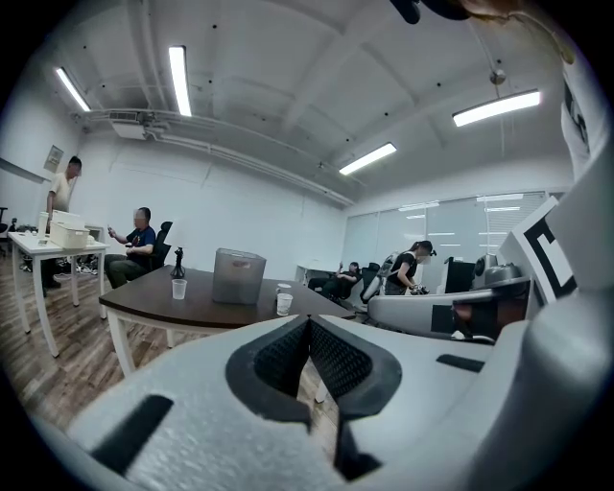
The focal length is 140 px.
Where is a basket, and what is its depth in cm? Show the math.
Position in the image: (238, 276)
Endpoints: (213, 274), (261, 280)
Span in the image = √((261 - 213)² + (280 - 274)²) = 48 px
Real span ≈ 22.3 cm
Depth = focal length · real span / span in the image = 140 · 22.3 / 48 = 65.0 cm
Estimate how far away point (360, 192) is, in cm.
388.3
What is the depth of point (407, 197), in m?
2.650
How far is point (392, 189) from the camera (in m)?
2.978
